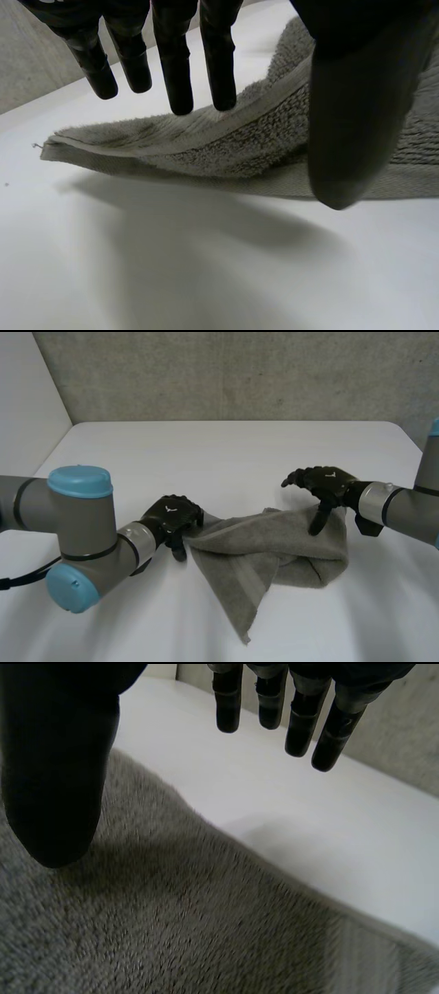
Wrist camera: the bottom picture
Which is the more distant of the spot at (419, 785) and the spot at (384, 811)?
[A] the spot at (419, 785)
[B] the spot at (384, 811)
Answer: A
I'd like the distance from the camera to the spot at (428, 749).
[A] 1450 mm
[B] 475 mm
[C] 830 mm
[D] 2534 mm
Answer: B
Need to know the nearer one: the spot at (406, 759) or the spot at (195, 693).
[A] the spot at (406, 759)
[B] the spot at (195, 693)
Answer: A
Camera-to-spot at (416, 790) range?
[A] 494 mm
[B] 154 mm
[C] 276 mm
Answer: A
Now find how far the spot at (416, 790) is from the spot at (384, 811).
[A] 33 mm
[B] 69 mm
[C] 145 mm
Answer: C
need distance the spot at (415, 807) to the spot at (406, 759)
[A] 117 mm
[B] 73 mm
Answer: A
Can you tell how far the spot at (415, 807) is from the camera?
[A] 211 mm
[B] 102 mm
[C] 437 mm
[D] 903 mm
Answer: C
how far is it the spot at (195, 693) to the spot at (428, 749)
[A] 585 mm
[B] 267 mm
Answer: A
